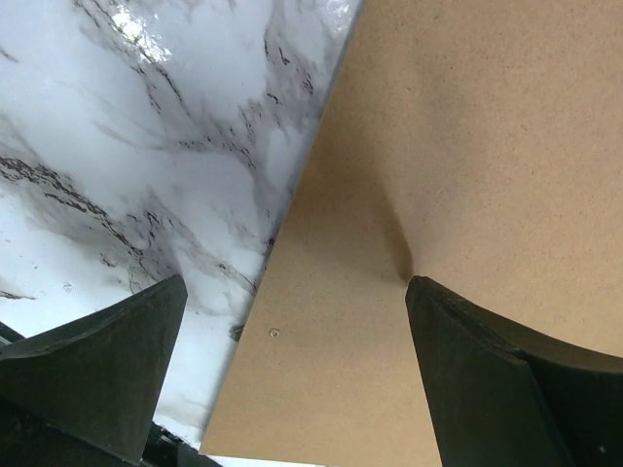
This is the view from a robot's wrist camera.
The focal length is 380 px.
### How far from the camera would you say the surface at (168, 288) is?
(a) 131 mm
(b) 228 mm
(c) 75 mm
a

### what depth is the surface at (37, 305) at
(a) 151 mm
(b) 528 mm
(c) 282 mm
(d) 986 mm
a

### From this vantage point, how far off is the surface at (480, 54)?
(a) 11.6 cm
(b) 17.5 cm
a

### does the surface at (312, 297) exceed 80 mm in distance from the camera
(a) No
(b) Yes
b

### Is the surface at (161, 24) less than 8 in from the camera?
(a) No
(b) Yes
b

